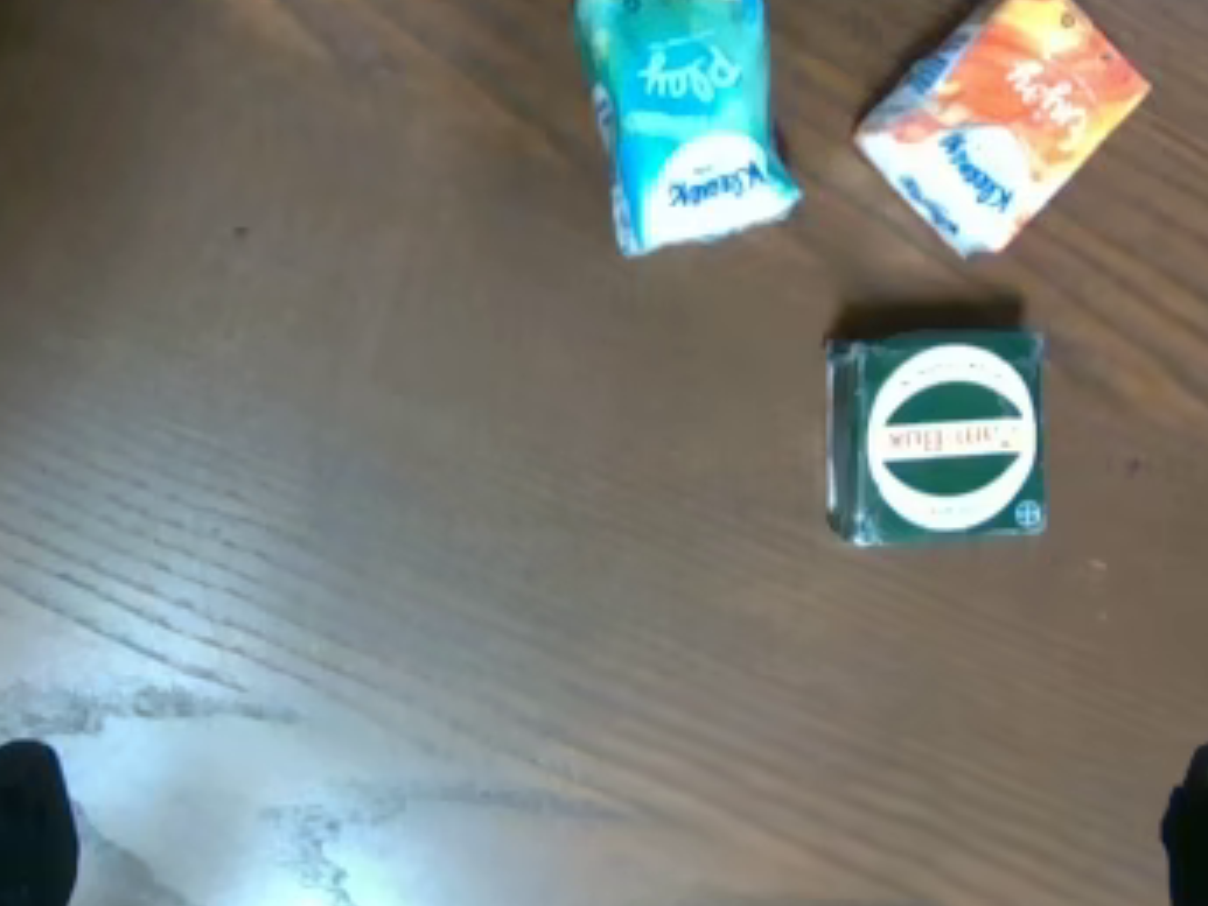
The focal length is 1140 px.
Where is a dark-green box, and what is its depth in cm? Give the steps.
Location: (933, 393)
Edges: (826, 440), (1039, 435)
Size in pixels = √((1039 - 826)² + (440 - 435)²) = 213 px
Real size ≈ 6.5 cm
Depth = focal length · real size / size in pixels = 1140 · 6.5 / 213 = 34.8 cm
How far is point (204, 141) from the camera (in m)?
0.32
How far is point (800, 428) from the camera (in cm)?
36.1
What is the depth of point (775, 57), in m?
0.35
